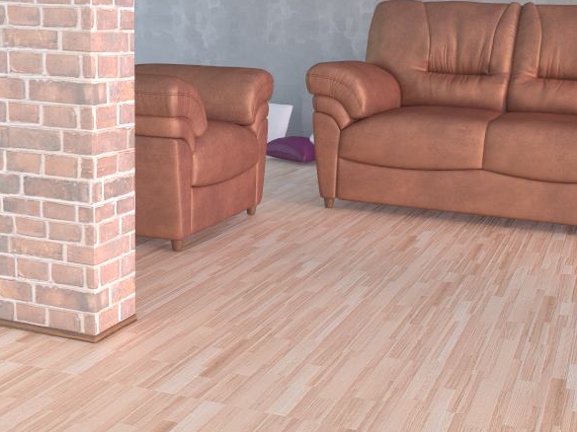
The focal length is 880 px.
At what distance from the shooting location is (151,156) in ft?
9.95

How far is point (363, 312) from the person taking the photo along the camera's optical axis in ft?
8.41

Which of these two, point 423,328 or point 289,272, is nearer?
point 423,328

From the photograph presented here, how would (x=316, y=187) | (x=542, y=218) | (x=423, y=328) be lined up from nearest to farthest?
(x=423, y=328) < (x=542, y=218) < (x=316, y=187)

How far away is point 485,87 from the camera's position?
13.9 ft

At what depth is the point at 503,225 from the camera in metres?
3.80

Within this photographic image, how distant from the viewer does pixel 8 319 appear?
7.62ft

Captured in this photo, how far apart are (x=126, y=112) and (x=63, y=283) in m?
0.47

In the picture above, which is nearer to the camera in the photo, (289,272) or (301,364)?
(301,364)

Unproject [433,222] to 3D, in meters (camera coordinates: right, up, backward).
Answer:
(0.63, -0.03, -3.81)

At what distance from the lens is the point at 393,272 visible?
2.99 meters

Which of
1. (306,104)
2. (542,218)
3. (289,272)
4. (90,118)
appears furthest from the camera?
(306,104)

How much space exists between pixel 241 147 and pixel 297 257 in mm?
584

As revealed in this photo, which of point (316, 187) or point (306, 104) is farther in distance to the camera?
point (306, 104)

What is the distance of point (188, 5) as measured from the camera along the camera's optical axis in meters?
5.94

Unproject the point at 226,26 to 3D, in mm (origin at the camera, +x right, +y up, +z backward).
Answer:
(-410, 1263, -5868)

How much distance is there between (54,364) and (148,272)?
2.67 feet

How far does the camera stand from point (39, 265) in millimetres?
2253

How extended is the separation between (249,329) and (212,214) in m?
1.03

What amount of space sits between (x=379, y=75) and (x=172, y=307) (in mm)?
2073

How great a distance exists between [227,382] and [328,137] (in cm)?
206

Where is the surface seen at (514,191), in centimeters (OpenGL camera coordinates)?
(95, 10, -368)

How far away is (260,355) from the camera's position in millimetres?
2194
